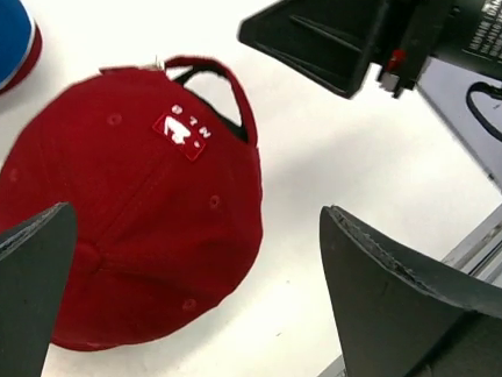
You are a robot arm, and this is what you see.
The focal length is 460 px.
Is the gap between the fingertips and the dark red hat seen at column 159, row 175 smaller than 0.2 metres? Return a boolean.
True
